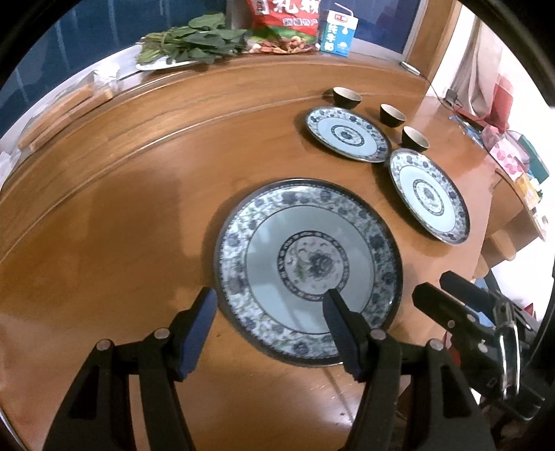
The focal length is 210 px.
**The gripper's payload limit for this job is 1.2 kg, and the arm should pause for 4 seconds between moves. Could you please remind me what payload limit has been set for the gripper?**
The gripper's payload limit is 1.2 kg.

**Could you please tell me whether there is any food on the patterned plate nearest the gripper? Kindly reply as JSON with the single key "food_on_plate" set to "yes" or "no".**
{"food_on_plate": "no"}

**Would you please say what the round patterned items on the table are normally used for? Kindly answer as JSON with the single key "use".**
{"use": "serving and eating food"}

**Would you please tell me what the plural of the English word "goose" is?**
The plural of "goose" is "geese".

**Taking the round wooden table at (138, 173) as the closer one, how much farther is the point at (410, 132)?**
7.7 centimeters.

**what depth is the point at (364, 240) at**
19.9 centimeters.

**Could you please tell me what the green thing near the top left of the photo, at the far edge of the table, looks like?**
It looks like a bunch of green leaves.

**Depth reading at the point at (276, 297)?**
16.9 centimeters.

